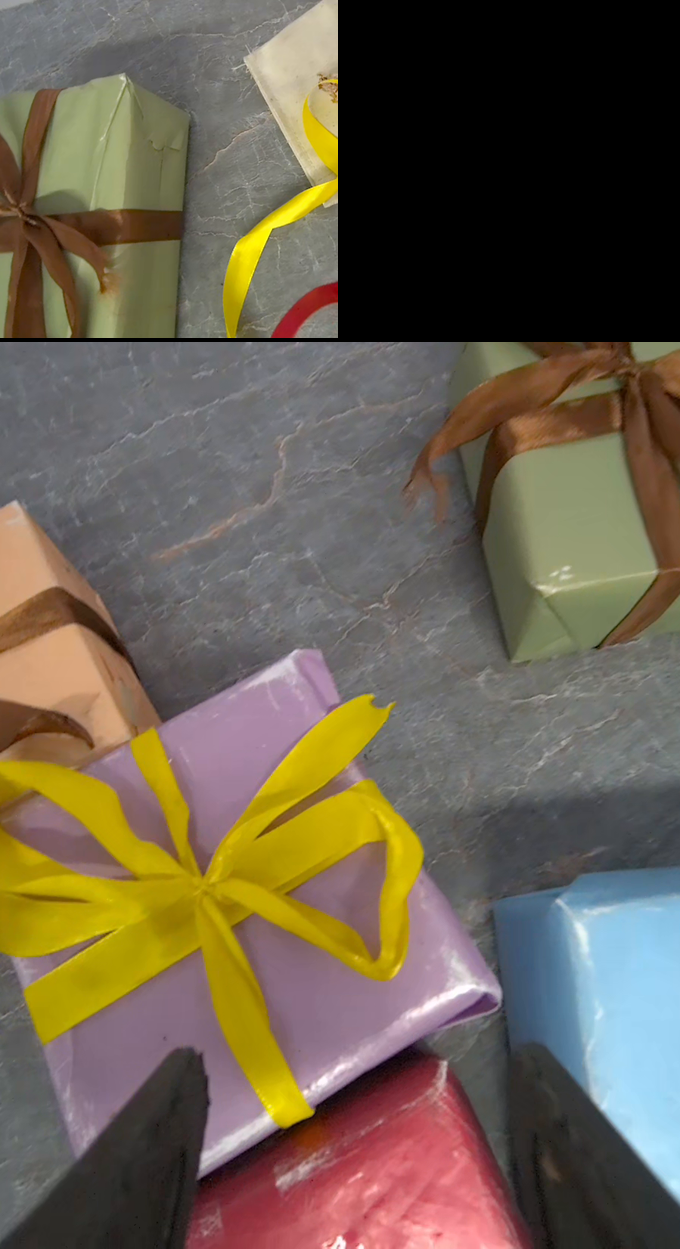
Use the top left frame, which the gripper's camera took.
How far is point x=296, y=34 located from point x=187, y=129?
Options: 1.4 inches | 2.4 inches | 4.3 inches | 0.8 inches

4.3 inches

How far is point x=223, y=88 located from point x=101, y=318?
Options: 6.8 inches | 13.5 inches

6.8 inches

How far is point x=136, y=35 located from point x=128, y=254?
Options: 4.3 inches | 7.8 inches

7.8 inches

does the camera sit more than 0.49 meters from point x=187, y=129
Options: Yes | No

No

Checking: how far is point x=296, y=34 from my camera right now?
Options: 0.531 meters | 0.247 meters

0.247 meters

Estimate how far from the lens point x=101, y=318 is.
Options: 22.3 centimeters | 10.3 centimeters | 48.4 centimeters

22.3 centimeters

